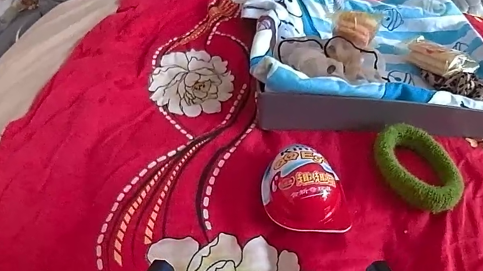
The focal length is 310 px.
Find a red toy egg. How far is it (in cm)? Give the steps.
Position in the image: (305, 190)
Edges: (305, 145), (305, 232)
Apparent size = 232 - 145 = 87 px
Actual size ~ 5.7 cm
Depth = focal length * actual size / apparent size = 310 * 5.7 / 87 = 20.3 cm
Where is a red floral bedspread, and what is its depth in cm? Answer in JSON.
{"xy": [25, 165], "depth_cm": 19.8}
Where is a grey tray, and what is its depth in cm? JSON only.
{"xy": [378, 117], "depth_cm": 25.2}
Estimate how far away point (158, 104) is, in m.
0.264
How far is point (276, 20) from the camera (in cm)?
28.8
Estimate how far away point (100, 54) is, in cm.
28.0
